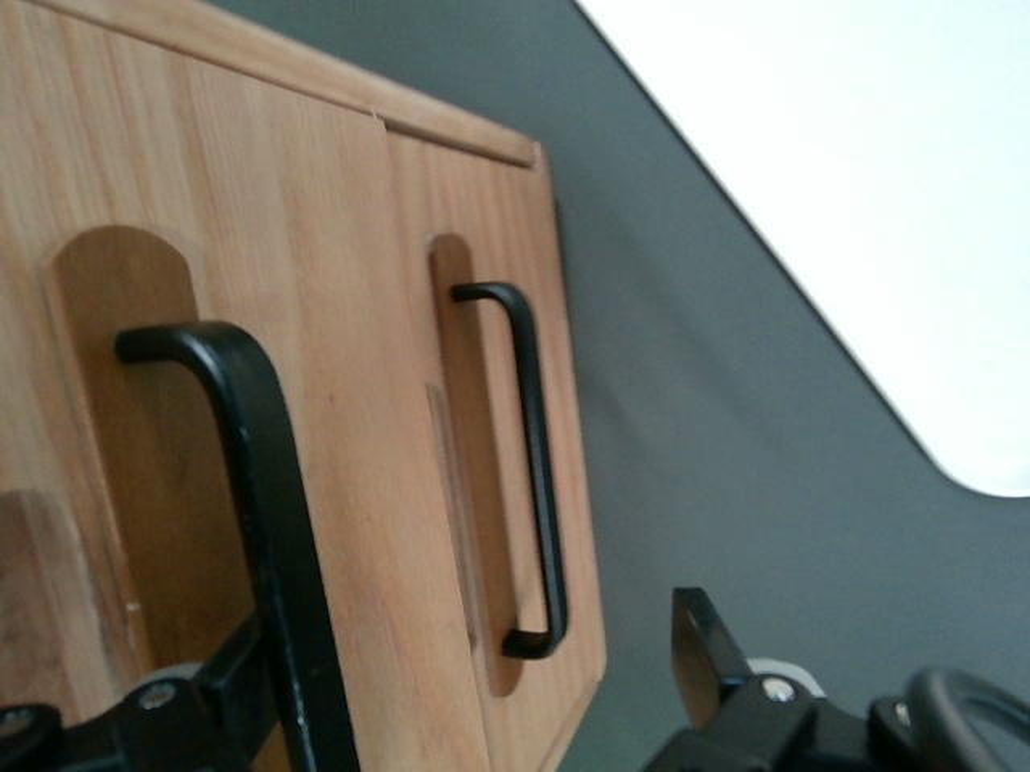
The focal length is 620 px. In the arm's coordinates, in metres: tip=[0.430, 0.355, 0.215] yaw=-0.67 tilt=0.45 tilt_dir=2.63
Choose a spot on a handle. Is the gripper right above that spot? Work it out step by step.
Handle: at (234, 370)
Going straight down, the gripper lands at: (681, 402)
Gap right in the image ≈ -0.028 m
Gap up in the image ≈ 0.063 m
Image right, in the arm's axes = (cos(yaw), sin(yaw)) = (cos(-0.67), sin(-0.67)) = (0.784, -0.621)
Image up, in the arm's axes = (-sin(yaw), cos(yaw)) = (0.621, 0.784)
Move = gap right * image right + gap up * image up = -0.028 * (0.784, -0.621) + 0.063 * (0.621, 0.784) = (0.017, 0.067) m
New position = tip + move = (0.430, 0.355) + (0.017, 0.067) = (0.447, 0.422) m
Distance to move = sqrt(0.017^2 + 0.067^2) = 0.069 m
Lined up (within 0.02 m)? 0.069 >= 0.02, so no
